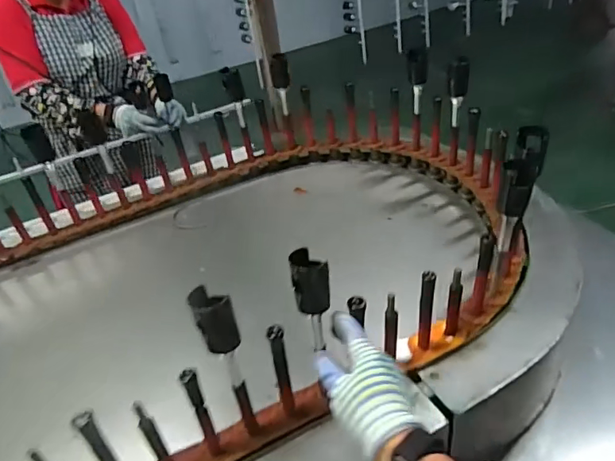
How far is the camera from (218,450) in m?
0.600

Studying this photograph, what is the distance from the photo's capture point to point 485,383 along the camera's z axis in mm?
651

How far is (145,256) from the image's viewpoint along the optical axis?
1.106 meters

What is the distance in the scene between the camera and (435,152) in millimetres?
1094

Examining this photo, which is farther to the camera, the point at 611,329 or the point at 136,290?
the point at 136,290

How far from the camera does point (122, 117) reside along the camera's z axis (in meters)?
1.380

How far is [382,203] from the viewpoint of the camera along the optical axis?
1100mm

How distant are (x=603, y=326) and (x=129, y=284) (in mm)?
951

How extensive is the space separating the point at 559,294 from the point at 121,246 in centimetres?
87.3

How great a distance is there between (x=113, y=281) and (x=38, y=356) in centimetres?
21.5

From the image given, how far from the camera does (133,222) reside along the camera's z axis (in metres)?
1.107

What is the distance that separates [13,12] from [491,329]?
4.855 ft

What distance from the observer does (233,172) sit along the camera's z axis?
3.865 feet

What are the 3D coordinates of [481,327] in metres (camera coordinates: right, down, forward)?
(0.250, 0.140, 0.710)

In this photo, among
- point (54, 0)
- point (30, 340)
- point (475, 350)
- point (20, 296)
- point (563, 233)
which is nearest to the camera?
point (475, 350)

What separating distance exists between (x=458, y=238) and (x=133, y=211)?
2.290 ft

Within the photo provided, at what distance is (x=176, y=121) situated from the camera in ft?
4.738

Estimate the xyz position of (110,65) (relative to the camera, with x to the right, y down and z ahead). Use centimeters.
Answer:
(-61.5, -51.6, 155.0)

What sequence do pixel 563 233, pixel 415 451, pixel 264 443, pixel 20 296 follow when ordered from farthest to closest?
pixel 20 296, pixel 563 233, pixel 264 443, pixel 415 451

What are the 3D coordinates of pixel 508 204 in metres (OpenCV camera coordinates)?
(0.259, -0.033, 0.639)

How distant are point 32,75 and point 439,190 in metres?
1.173

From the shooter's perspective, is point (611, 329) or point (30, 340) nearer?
point (611, 329)

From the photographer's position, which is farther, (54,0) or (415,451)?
(54,0)
